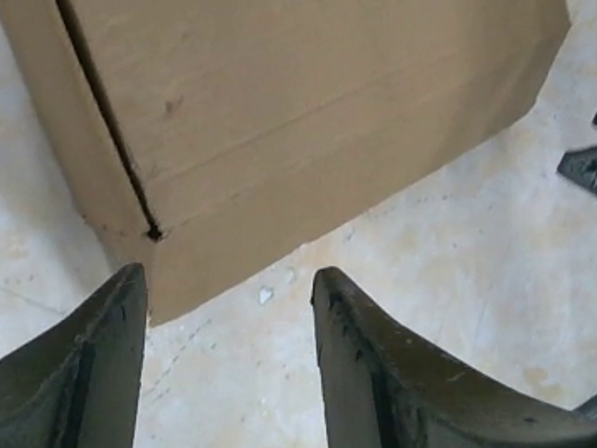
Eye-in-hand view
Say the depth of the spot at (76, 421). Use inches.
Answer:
Approximately 3.3 inches.
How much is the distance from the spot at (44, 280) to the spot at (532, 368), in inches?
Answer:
Close to 13.5 inches.
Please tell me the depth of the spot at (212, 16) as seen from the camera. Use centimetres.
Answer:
Maybe 22.1 centimetres.
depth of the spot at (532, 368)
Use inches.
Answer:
I'd estimate 18.4 inches.
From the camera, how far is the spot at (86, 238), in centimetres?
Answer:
I'd say 26.4 centimetres.
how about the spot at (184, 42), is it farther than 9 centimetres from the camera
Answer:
Yes.
